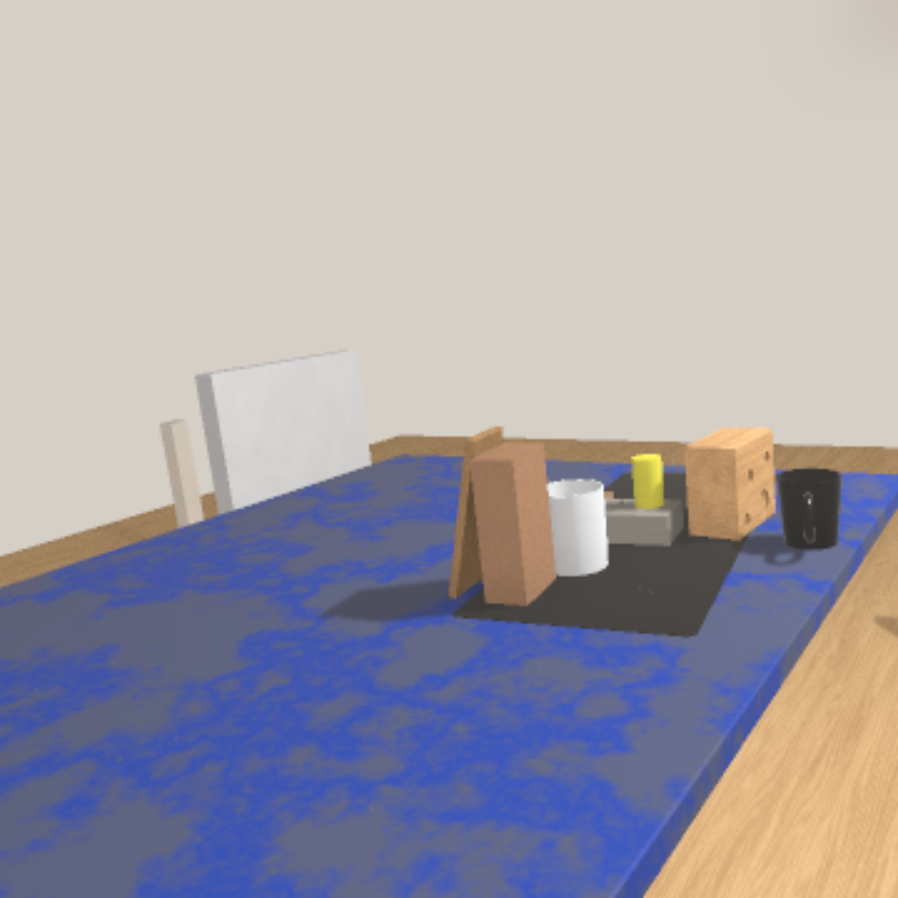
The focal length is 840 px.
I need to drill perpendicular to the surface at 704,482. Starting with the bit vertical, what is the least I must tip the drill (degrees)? roughly 90°
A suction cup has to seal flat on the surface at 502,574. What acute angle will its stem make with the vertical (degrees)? roughly 90°
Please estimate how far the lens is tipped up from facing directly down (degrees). roughly 79°
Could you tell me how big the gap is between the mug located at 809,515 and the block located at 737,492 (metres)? roughly 0.044 m
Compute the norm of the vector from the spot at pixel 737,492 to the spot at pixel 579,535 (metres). roughly 0.216 m
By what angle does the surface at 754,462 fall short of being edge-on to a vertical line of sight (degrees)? roughly 1°
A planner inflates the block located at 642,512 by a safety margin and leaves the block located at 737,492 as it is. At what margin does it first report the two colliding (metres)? roughly 0.015 m
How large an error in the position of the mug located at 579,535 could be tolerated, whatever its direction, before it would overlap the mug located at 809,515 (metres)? roughly 0.210 m
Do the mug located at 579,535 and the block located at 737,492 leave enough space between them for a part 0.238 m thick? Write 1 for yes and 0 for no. 0
